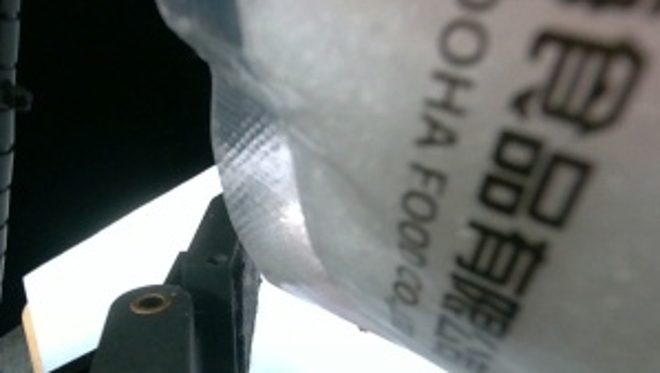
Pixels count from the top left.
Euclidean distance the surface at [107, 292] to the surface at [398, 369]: 214 millimeters.
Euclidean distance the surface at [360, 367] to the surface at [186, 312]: 189 millimeters.
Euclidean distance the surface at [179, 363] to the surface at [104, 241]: 352 millimeters.
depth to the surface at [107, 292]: 330 millimeters.
